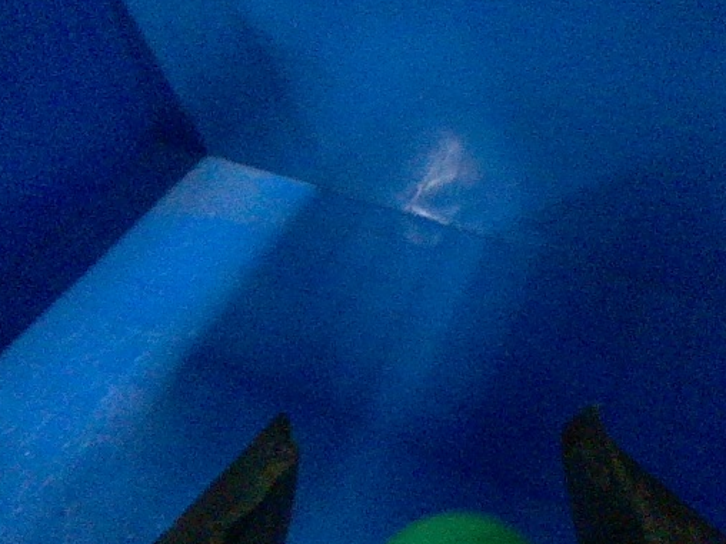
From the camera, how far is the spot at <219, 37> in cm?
about 35.9 cm
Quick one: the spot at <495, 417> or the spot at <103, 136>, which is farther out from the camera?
the spot at <103, 136>
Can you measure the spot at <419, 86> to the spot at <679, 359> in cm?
about 20.2 cm
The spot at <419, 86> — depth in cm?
about 31.6 cm
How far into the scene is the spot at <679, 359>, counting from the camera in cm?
about 29.4 cm
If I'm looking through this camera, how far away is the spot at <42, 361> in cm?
about 32.4 cm
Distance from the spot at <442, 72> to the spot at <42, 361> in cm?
about 27.3 cm
